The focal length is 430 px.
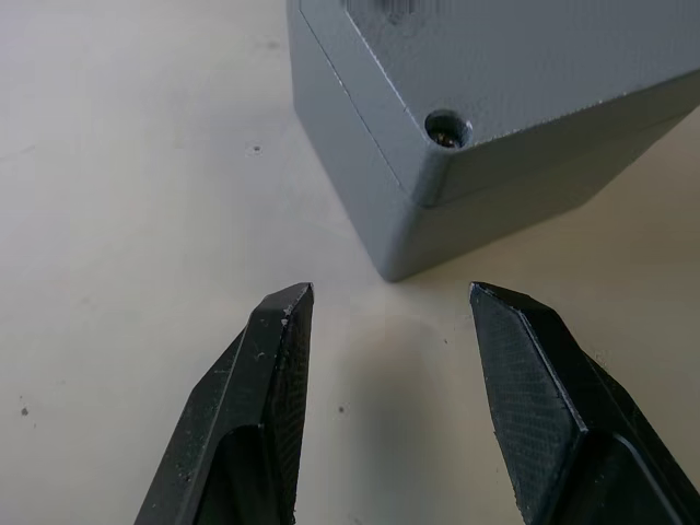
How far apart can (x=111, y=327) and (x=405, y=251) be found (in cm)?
7.5

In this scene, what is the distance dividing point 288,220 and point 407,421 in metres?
0.062

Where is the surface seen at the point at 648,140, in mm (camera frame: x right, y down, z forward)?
(69, -28, 98)

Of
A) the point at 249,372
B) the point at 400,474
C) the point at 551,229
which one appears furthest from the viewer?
the point at 551,229

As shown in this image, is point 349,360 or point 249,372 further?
point 349,360

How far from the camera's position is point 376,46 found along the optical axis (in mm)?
74

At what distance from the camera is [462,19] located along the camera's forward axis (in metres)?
0.079

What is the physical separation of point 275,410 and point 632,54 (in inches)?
3.46

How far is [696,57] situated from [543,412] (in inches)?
2.77

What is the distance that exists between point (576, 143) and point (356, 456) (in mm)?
79

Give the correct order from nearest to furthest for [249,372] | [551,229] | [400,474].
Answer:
[249,372]
[400,474]
[551,229]

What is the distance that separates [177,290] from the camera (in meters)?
0.111

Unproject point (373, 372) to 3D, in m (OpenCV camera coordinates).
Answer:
(0.006, 0.027, 0.105)

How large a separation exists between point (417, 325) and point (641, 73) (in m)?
0.071

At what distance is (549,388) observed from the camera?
0.208 feet

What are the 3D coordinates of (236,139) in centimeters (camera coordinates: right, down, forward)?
(-3.4, -3.7, 13.1)

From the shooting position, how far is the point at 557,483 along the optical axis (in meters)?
0.061

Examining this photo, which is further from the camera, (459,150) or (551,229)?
(551,229)

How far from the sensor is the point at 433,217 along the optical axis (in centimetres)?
8.5

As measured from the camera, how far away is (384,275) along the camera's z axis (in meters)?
0.116

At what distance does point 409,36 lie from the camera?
7.6 cm

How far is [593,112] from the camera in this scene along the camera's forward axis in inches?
2.89
